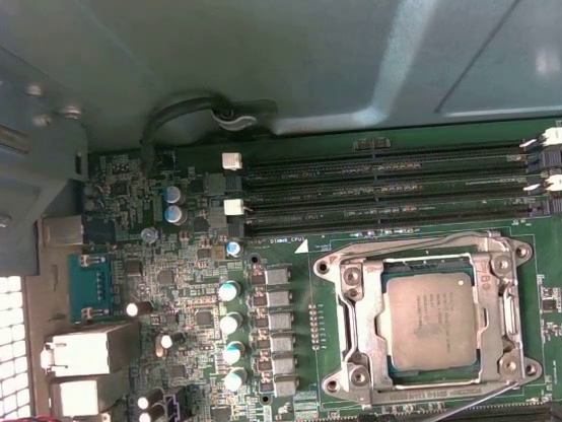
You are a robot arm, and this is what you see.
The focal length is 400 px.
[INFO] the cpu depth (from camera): 18.0cm
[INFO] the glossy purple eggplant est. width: Not in frame
